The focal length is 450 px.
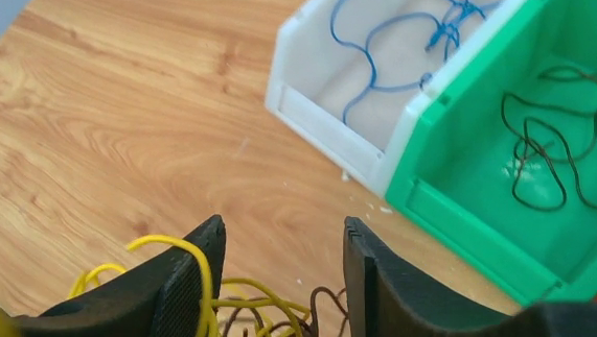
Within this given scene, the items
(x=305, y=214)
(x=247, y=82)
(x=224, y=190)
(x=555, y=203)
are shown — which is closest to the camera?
(x=555, y=203)

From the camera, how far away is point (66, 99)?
0.462m

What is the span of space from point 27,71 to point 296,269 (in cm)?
39.5

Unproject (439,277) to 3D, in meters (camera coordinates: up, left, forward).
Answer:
(-0.070, -0.091, 0.289)

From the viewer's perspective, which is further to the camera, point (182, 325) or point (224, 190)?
point (224, 190)

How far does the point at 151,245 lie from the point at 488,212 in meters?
0.254

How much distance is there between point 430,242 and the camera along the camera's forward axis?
0.299 meters

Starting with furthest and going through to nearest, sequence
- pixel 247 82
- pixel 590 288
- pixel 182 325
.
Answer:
pixel 247 82, pixel 590 288, pixel 182 325

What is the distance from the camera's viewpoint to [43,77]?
488 millimetres

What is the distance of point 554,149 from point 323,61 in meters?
0.175

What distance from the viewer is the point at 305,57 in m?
0.333

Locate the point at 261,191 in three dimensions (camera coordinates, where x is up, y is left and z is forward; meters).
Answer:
(-0.018, 0.028, 0.352)

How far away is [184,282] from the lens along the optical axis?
10.1 centimetres

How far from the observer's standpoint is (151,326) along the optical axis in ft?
0.262

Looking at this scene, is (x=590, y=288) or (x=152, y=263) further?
(x=590, y=288)

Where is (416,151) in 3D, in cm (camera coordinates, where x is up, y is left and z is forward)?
(1.0, -6.8, 25.9)

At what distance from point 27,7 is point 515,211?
58.9 centimetres

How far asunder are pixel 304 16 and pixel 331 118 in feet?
0.240

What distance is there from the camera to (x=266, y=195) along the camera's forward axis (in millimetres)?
350

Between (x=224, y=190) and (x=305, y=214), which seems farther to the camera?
(x=224, y=190)

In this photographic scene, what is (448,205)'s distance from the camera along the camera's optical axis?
260 mm

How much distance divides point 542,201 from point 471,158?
53 millimetres

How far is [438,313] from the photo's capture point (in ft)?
0.238
